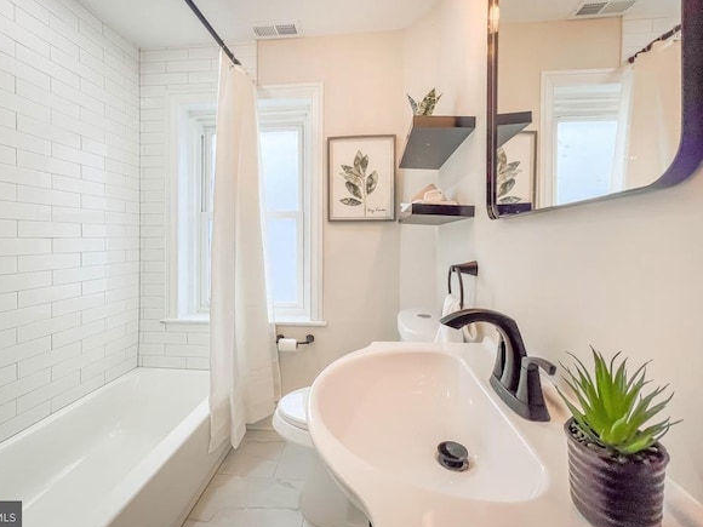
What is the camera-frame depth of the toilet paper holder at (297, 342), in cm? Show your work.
Edge pixels: (276, 340), (314, 340)
Physical span across the view ≈ 22.9 cm
Span in pixels = 314 - 276 = 38 px
Focal length ≈ 320 px
Distance = focal length * physical span / span in pixels = 320 * 22.9 / 38 = 192.8 cm
